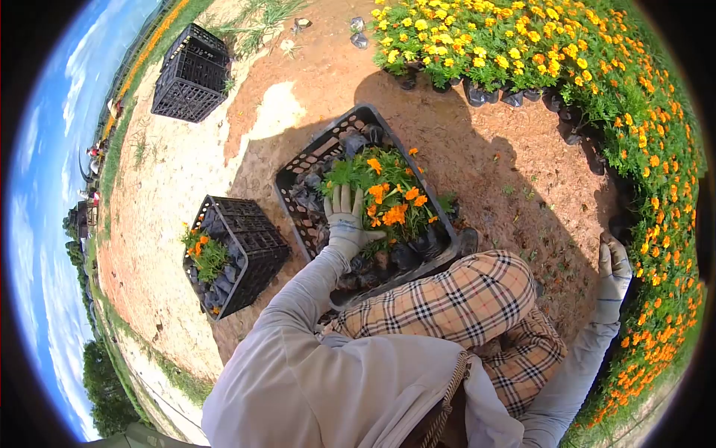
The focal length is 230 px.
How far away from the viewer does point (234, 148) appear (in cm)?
111.0

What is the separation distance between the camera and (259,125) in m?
1.029

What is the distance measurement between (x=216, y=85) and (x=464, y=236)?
1627 millimetres

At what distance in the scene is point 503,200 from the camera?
656 millimetres

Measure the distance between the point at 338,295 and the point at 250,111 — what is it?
110.1cm

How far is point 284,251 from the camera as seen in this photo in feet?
3.047

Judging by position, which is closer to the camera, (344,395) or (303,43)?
(344,395)

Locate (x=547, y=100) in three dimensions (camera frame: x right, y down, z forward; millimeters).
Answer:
(714, -498, 556)

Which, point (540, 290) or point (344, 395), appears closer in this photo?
point (344, 395)

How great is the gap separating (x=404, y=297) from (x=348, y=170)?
30.9 centimetres

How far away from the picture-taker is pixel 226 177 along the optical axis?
1129 millimetres

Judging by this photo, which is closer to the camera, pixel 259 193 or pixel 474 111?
pixel 474 111

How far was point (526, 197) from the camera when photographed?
62.5 cm

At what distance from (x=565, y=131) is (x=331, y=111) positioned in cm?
96.4

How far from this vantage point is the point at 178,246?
1.411 metres

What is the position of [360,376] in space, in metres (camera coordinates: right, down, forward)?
(-0.001, 0.136, 0.183)

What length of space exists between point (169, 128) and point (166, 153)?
28.4cm

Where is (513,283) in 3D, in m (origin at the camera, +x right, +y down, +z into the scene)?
(0.210, 0.074, 0.264)

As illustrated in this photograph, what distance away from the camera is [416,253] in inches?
22.11

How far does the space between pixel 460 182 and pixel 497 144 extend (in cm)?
20.6

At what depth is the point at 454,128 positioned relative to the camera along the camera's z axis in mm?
710

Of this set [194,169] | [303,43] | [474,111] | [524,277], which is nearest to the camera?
[524,277]

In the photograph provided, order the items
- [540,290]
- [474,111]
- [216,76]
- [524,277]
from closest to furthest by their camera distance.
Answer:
[524,277]
[540,290]
[474,111]
[216,76]
